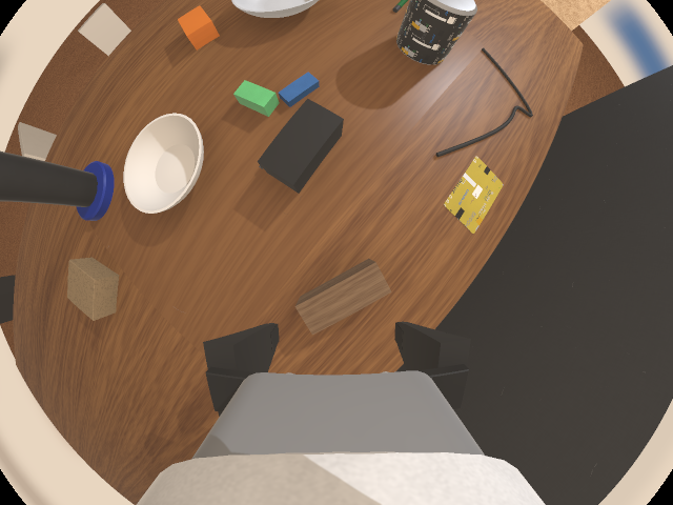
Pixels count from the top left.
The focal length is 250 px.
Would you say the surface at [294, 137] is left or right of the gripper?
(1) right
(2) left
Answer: 2
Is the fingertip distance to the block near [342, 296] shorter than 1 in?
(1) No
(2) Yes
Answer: 1
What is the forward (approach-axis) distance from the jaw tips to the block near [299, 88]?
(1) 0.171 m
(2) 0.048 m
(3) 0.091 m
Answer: 3
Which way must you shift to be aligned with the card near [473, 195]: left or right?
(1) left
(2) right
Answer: 2
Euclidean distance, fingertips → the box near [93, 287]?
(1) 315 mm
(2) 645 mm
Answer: 1
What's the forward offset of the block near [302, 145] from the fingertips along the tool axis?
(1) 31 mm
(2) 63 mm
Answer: 2
